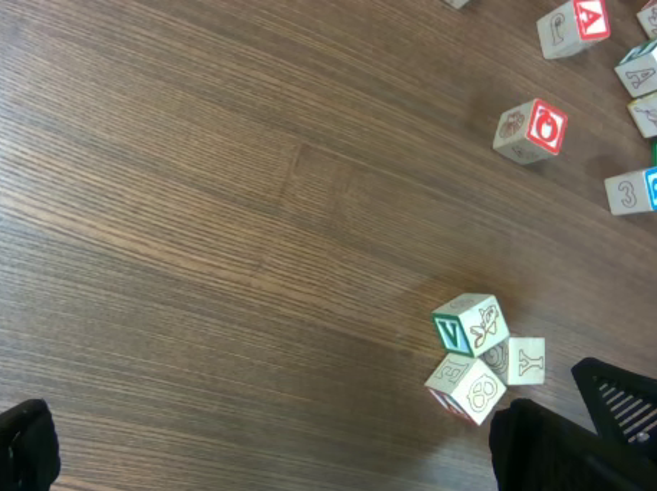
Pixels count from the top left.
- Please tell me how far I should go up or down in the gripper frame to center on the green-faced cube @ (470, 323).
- Down: 88mm.
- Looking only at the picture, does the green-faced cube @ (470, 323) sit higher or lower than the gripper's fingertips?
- Higher.
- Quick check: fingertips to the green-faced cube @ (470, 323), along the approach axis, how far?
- 167mm.
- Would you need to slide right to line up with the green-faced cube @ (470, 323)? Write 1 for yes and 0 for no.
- 1
